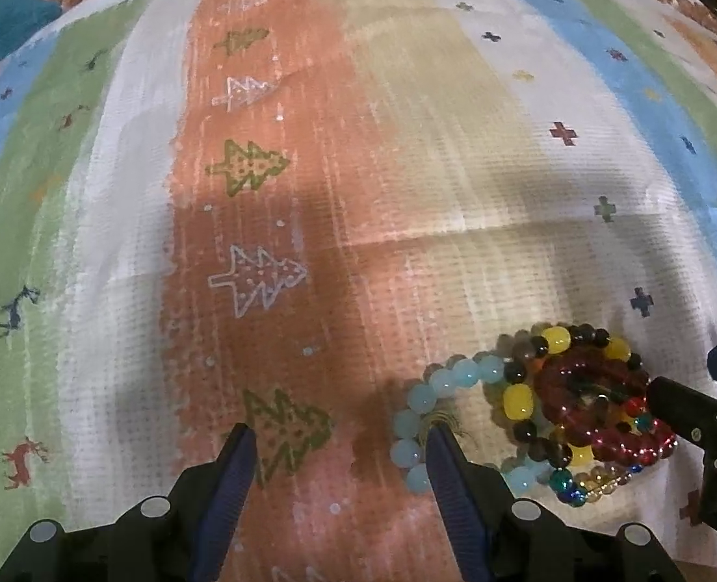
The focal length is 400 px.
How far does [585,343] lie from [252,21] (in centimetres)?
31.7

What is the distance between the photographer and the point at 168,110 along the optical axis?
0.705ft

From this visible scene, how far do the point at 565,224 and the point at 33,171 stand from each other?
1.102 feet

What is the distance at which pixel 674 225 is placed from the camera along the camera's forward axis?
191 mm

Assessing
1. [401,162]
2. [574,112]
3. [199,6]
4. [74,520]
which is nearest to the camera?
[74,520]

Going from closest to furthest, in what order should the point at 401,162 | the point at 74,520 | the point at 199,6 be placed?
the point at 74,520, the point at 401,162, the point at 199,6

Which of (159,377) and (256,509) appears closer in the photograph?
(256,509)

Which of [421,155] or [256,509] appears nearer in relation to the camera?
[256,509]

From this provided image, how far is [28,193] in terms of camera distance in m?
0.194

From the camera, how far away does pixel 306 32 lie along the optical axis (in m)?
0.250

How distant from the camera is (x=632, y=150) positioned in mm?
215

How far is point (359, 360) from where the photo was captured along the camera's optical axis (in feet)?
0.508

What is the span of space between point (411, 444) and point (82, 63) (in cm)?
39.7

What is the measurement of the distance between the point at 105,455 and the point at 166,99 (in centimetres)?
21.5

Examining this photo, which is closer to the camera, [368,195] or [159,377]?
[159,377]

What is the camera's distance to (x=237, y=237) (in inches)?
6.95

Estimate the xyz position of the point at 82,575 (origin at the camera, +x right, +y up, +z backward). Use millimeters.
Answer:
(-57, -57, -51)

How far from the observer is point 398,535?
0.126 meters

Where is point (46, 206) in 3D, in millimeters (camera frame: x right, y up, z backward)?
(-189, 59, -187)

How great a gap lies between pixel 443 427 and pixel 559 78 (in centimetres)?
27.2

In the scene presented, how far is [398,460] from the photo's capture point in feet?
0.452

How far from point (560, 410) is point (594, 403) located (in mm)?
27

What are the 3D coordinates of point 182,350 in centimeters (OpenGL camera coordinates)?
(-7.2, -2.3, -15.2)
